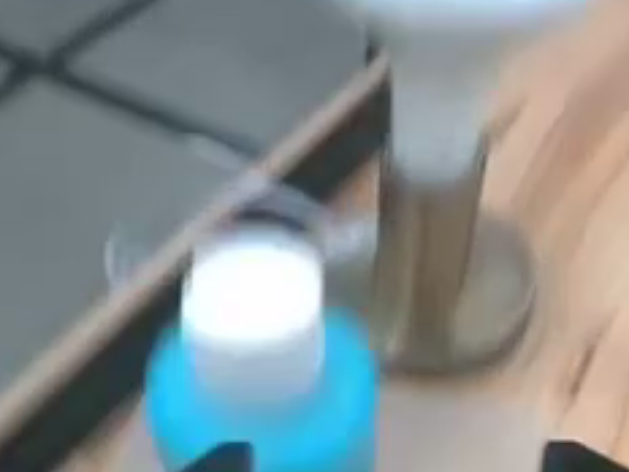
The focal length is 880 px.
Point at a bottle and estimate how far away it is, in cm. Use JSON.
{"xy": [261, 381], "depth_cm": 16.4}
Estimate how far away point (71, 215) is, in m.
1.726
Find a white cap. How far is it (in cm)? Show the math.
Position in the image: (256, 278)
Opposite edges: (183, 314), (321, 314)
Span in the image = 321 - 183 = 138 px
True span ≈ 2.6 cm
Depth = focal length · true span / span in the image = 880 · 2.6 / 138 = 16.6 cm
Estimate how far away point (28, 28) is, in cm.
220.0
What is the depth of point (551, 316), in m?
0.385
